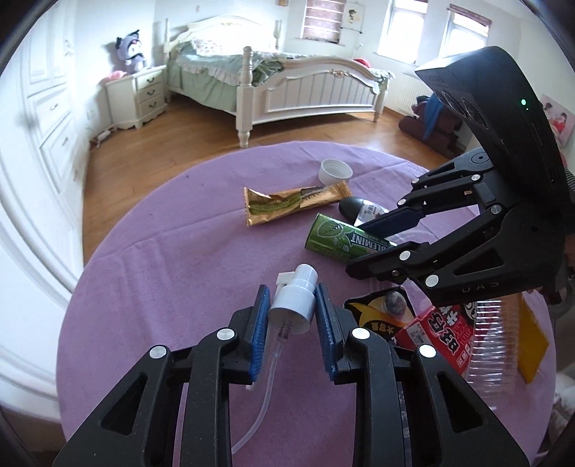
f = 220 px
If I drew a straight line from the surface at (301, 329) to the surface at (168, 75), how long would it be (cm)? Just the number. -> 317.3
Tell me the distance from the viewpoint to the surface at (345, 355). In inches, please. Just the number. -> 2.8
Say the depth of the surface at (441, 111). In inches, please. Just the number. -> 68.6
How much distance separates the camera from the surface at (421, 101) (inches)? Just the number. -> 77.5
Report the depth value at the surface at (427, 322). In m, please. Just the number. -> 0.111
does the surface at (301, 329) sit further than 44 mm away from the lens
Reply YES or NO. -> YES
